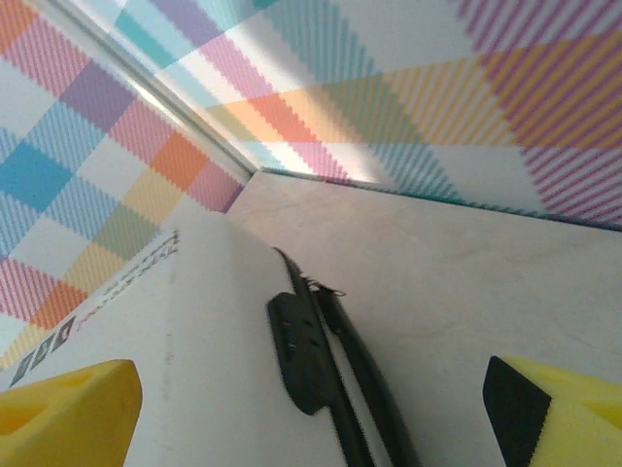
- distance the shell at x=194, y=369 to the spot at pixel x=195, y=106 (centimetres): 60.7
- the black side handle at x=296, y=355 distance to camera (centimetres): 21.3
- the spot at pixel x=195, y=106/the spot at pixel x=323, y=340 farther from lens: spot at pixel x=195, y=106
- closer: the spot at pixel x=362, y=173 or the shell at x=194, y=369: shell at x=194, y=369
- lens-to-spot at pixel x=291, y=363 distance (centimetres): 20.9
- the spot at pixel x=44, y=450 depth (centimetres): 6.2
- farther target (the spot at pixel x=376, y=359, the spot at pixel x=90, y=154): spot at pixel x=90, y=154
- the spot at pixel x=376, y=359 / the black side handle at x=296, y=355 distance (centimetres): 17.6
